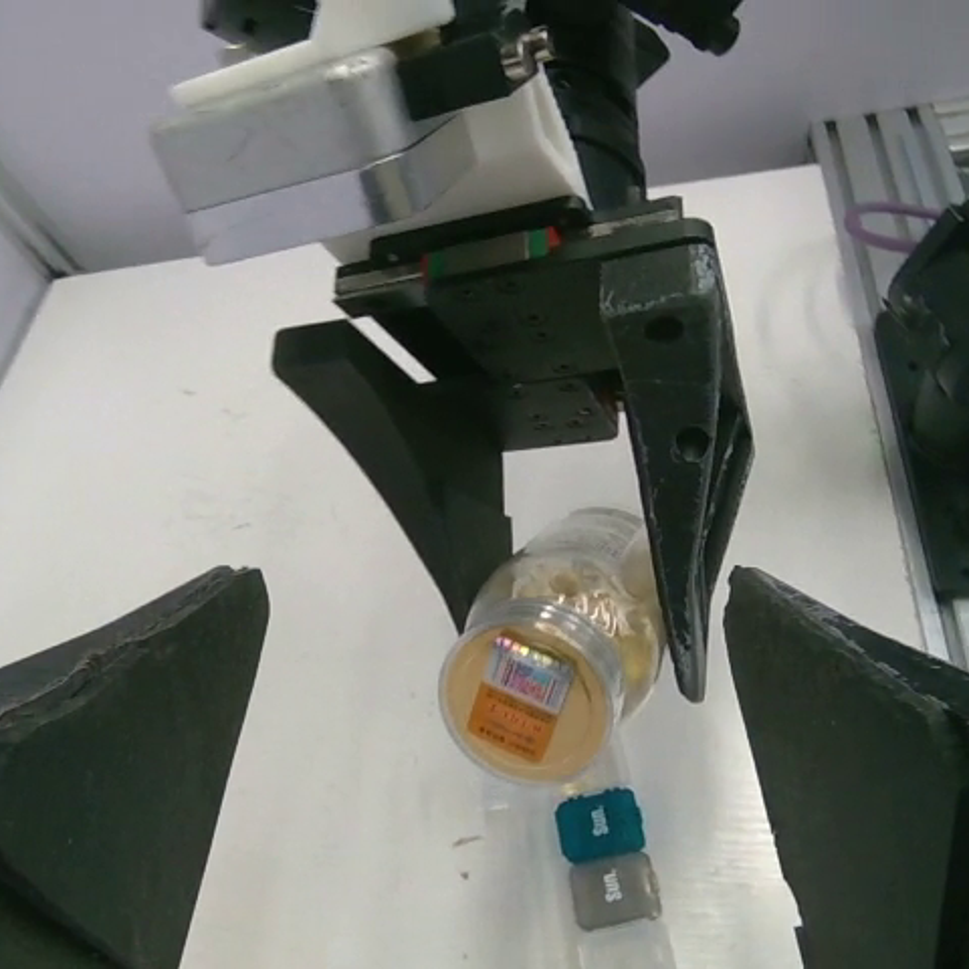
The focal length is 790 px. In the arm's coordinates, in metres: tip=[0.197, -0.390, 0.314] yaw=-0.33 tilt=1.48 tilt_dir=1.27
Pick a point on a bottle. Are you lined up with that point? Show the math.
Bottle: at (558, 655)
Spot straight below the gripper: (636, 850)
Gap right in the picture ≈ 0.007 m, ignoring height (the point only appears left of the landing spot because of the viewpoint)
Gap up in the picture ≈ -0.003 m
Picture right, in the arm's axes = (cos(yaw), sin(yaw)) = (cos(-0.33), sin(-0.33)) = (0.946, -0.324)
Picture up, in the arm's axes = (-sin(yaw), cos(yaw)) = (0.324, 0.946)
Move = gap right × picture right + gap up × picture up = 0.007 × (0.946, -0.324) + (-0.003) × (0.324, 0.946) = (0.006, -0.005) m
New position = tip + move = (0.197, -0.390) + (0.006, -0.005) = (0.203, -0.395) m
Length of the move = √(0.006² + (-0.005)²) = 0.008 m
Lined up (within 0.02 m)? 0.008 < 0.02, so yes
